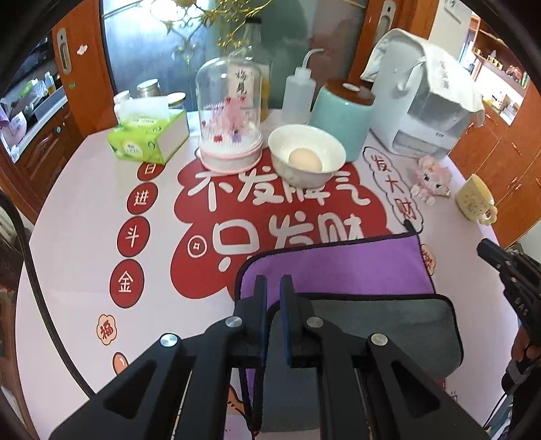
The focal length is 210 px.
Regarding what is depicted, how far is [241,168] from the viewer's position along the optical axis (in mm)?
312

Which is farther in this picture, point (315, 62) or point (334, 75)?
point (334, 75)

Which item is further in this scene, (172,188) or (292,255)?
(172,188)

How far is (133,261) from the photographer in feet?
0.75

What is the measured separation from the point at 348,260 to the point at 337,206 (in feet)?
0.30

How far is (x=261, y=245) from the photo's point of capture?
0.26 metres

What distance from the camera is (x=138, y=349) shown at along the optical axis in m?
0.17

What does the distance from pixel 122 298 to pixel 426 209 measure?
531 millimetres

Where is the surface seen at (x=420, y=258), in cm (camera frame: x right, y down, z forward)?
(24.0, 4.5, 26.4)

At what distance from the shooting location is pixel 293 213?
0.29 metres

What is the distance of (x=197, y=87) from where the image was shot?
0.730 feet

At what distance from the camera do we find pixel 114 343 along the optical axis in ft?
0.56

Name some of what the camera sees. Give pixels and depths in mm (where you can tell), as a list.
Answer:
- glass dome (230, 112)
- tissue pack (149, 135): 270 mm
- pink printed tablecloth (84, 237)
- egg (306, 155): 286 mm

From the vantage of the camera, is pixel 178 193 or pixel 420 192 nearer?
pixel 178 193

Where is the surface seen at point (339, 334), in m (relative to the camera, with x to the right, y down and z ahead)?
(0.025, 0.037, 0.063)

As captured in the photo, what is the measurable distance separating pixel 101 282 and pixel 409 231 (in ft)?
1.55

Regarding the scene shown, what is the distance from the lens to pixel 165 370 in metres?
0.05

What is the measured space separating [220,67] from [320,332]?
0.955 ft
